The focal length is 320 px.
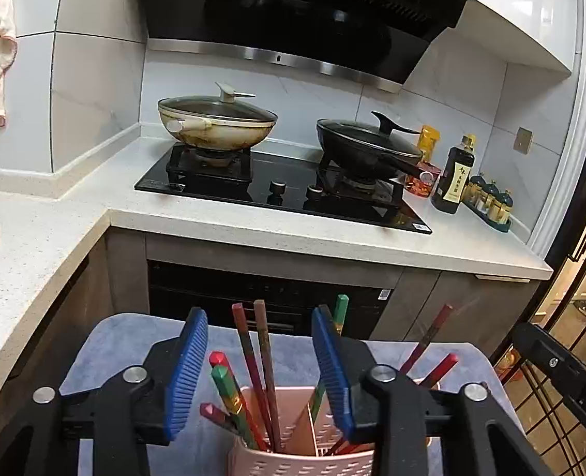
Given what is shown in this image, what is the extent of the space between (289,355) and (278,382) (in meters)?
0.054

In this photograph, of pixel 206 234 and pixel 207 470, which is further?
pixel 206 234

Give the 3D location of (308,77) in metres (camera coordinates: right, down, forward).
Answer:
(0.065, -0.559, 1.014)

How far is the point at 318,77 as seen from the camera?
3.341 ft

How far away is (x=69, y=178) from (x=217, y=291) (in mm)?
434

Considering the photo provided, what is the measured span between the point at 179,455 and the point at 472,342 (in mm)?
1030

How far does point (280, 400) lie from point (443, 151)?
4.141 feet

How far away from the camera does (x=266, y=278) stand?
0.699 m

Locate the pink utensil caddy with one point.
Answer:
(301,469)

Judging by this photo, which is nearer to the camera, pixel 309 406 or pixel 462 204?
pixel 309 406

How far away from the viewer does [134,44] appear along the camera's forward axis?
770 millimetres

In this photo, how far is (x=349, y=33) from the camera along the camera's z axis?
32.62 inches

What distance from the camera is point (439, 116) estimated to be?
1.127 m

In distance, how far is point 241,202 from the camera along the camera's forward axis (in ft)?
2.310

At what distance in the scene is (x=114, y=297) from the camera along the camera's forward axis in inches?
27.09

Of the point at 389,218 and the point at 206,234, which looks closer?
the point at 206,234

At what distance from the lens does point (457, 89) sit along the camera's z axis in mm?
1073

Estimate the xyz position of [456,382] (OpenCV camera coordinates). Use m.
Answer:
(0.278, 0.238, 0.442)
